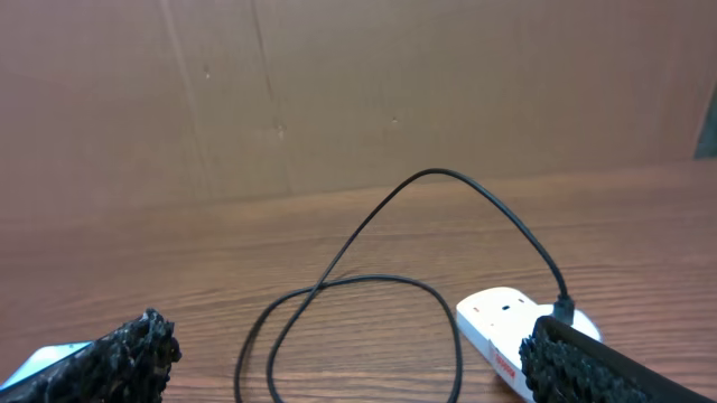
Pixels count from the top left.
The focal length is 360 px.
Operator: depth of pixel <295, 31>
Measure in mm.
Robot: 551
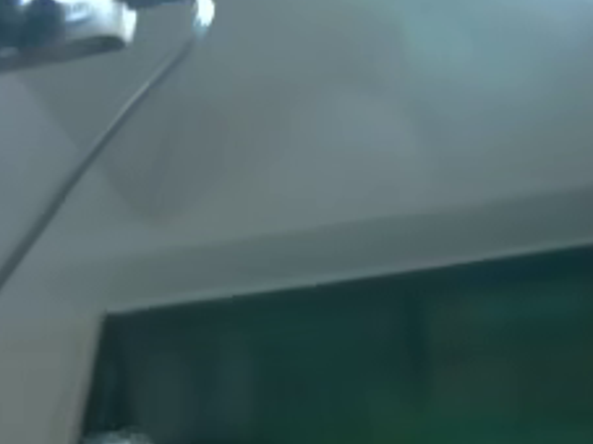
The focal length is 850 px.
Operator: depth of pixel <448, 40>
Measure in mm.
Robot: 2404
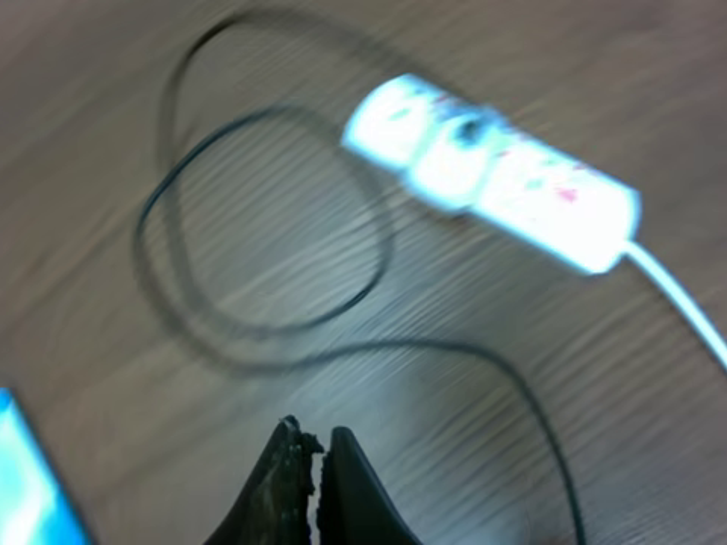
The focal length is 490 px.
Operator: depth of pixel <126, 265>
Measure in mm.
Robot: 392
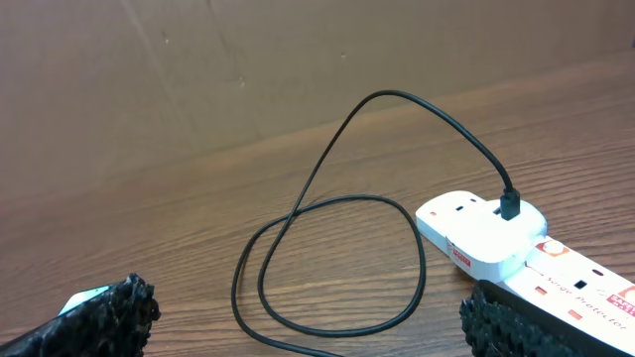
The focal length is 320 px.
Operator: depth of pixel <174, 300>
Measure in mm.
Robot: 344
